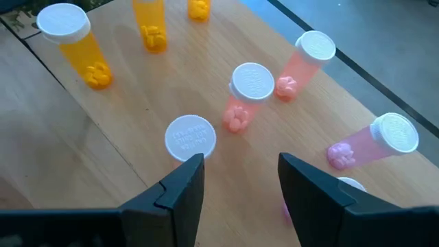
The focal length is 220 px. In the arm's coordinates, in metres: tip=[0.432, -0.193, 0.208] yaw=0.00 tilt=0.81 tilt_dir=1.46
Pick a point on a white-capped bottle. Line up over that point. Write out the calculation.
White-capped bottle: pixel (190, 136)
Spot straight below the gripper: (227, 185)
Gap right in the picture ~ -0.027 m
Gap up in the picture ~ 0.013 m
Picture right, in the arm's axes = (cos(yaw), sin(yaw)) = (cos(0.00), sin(0.00)) = (1.000, 0.000)
Picture up, in the arm's axes = (-sin(yaw), cos(yaw)) = (0.000, 1.000)
Move = gap right * picture right + gap up * picture up = -0.027 * (1.000, 0.000) + 0.013 * (0.000, 1.000) = (-0.027, 0.013) m
Target = tip + move = (0.432, -0.193) + (-0.027, 0.013) = (0.405, -0.180) m
Length of the move = sqrt((-0.027)**2 + 0.013**2) = 0.030 m
Lined up before moving (within 0.02 m)? 0.030 >= 0.02, so no
